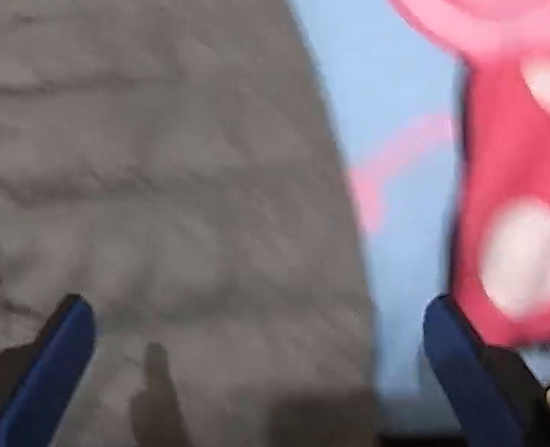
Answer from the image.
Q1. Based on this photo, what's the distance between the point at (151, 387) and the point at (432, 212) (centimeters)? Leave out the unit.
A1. 11.9

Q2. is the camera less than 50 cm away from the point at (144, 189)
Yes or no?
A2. Yes

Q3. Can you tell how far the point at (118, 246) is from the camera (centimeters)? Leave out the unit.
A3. 17.7

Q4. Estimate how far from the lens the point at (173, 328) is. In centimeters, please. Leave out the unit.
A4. 16.4

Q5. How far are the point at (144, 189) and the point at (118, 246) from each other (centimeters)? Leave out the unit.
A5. 2.6

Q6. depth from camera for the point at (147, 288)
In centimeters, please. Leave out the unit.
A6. 16.9

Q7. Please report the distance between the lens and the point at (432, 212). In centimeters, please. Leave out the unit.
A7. 16.8

